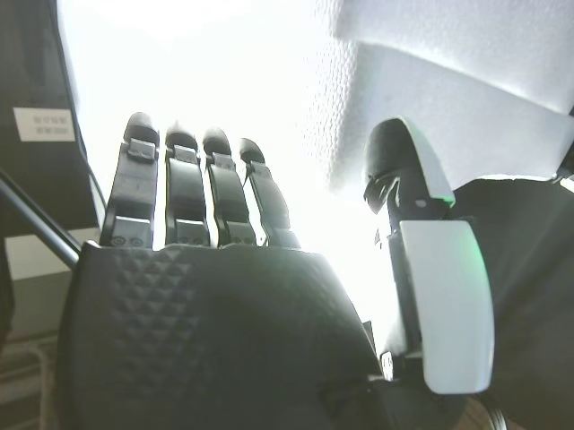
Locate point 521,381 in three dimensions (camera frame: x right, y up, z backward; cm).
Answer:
(71.0, -45.8, -91.3)

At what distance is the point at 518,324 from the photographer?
879mm

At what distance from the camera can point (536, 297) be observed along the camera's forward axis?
0.831 m

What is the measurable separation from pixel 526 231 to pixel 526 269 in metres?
0.111

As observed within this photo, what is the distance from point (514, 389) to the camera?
931 millimetres

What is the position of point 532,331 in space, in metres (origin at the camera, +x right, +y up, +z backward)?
(0.700, -0.282, -0.863)

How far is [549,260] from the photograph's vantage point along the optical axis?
2.581 feet

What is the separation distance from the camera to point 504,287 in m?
0.869

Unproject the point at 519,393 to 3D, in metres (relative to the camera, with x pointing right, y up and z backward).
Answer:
(0.712, -0.503, -0.922)

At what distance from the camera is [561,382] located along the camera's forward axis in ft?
2.766

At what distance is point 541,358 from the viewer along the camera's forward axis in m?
0.866

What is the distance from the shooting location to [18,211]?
37.4 cm

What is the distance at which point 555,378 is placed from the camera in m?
0.852
